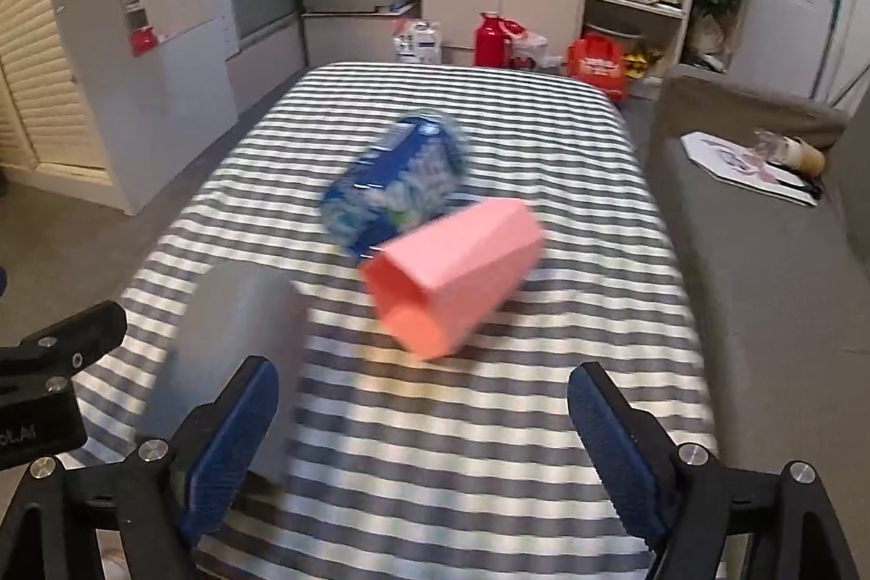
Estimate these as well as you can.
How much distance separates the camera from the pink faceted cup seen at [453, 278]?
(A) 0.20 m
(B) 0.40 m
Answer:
A
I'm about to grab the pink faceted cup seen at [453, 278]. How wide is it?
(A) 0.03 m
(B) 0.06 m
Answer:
B
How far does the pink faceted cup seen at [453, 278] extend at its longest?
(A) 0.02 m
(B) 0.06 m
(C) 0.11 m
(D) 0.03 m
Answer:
C
